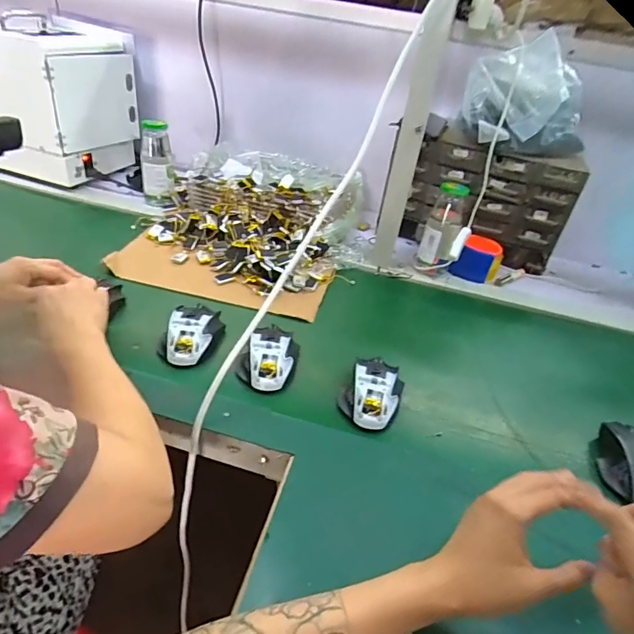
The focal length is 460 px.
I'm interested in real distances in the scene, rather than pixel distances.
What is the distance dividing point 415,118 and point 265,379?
0.486 m

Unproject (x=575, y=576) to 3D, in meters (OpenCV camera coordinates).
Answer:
(0.181, 0.181, 0.318)

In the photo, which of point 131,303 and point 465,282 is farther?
point 465,282

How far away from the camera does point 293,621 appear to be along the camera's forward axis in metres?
0.314

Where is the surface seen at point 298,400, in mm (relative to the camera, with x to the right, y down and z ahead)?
(-23, 104, 569)

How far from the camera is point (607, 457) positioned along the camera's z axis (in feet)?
1.752

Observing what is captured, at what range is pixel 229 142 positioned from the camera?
1139 millimetres

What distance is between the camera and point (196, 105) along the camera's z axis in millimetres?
1072

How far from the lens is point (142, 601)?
2.070ft

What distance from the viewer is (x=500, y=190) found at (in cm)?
91.4

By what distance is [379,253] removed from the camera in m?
0.887

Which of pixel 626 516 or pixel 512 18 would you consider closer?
pixel 626 516

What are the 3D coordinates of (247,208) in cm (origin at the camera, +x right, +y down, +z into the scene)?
(-13.6, -21.2, 89.0)

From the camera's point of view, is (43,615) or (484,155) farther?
(484,155)

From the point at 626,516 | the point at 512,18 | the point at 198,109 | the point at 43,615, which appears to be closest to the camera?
the point at 626,516

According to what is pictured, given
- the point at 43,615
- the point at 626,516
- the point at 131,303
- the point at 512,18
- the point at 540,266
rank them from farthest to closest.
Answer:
the point at 540,266
the point at 512,18
the point at 131,303
the point at 43,615
the point at 626,516

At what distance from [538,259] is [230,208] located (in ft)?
2.108

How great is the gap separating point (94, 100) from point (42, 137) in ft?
0.437

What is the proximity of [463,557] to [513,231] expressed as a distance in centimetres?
77.3

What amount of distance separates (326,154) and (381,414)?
2.714ft

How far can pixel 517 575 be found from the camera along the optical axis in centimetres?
32.0

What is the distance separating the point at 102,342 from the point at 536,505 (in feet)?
1.494

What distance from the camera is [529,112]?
841 millimetres
